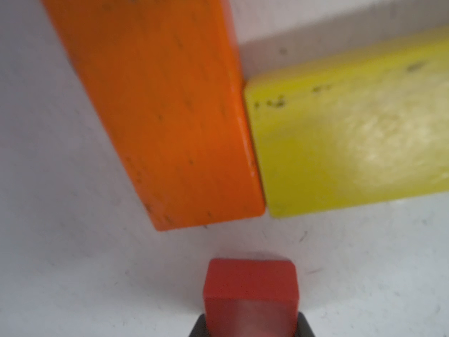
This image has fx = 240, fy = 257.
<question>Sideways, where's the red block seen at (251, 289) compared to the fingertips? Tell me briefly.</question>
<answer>Around 0.5 centimeters to the right.</answer>
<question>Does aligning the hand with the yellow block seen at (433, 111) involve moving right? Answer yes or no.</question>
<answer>yes</answer>
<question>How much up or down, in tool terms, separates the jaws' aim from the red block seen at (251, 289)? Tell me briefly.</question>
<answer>2.8 centimeters up.</answer>
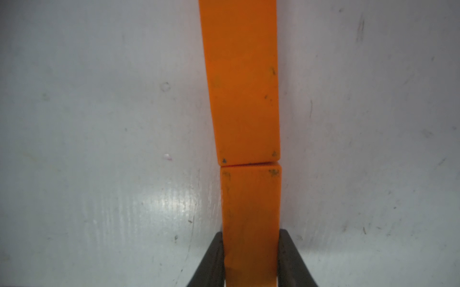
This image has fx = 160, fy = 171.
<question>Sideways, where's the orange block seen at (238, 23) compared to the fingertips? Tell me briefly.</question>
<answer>Around 0.5 centimeters to the left.</answer>
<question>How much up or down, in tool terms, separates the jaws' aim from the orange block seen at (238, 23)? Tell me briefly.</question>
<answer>10.1 centimeters up.</answer>
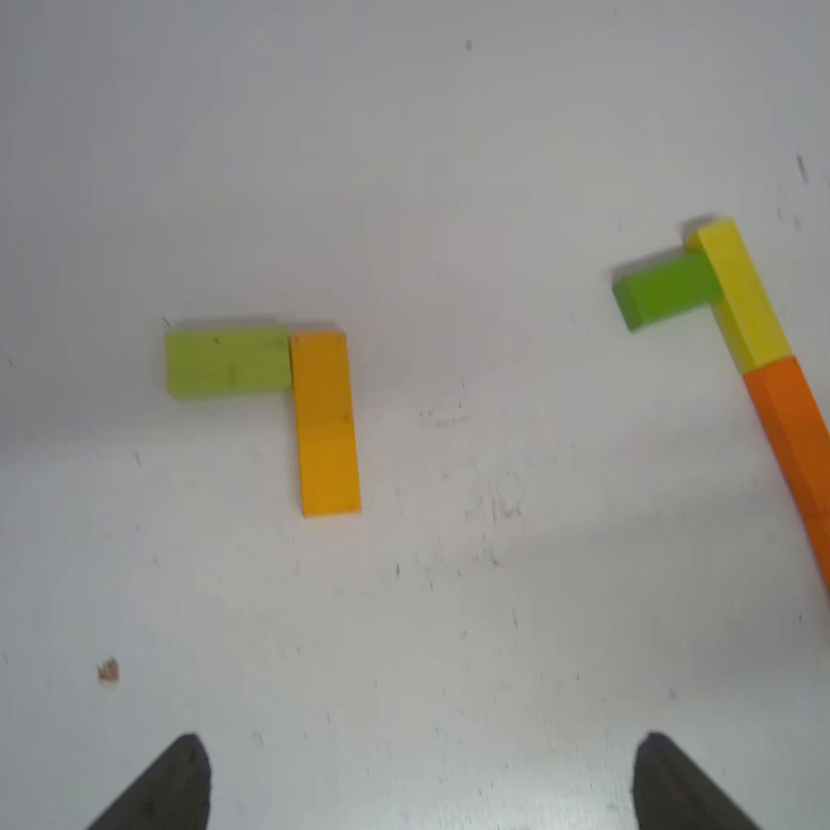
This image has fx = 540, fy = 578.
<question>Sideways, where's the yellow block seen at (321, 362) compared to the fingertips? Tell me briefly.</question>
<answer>Around 3.6 centimeters to the left.</answer>
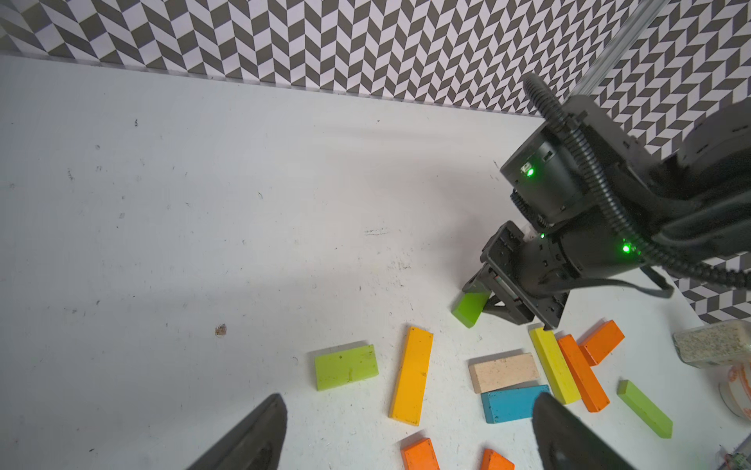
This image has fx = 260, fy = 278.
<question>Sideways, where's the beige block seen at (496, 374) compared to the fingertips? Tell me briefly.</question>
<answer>Around 11.8 centimeters to the right.</answer>
